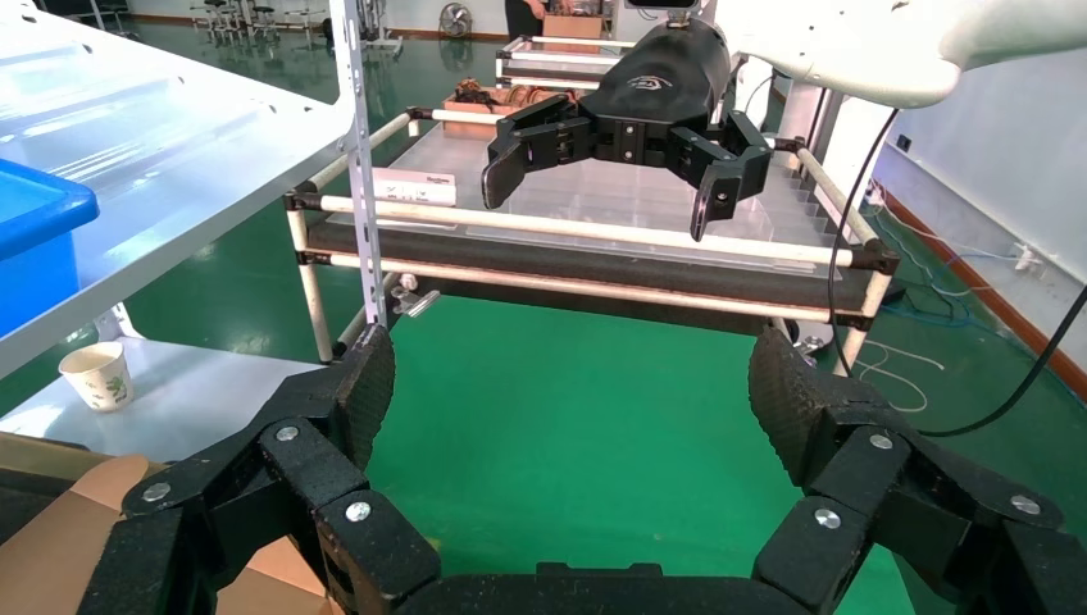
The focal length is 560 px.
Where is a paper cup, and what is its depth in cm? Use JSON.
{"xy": [92, 368], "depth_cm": 77.4}
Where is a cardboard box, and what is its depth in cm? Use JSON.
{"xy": [50, 554], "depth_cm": 39.9}
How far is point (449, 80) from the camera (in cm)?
453.9
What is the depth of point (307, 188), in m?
1.097
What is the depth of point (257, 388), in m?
0.872
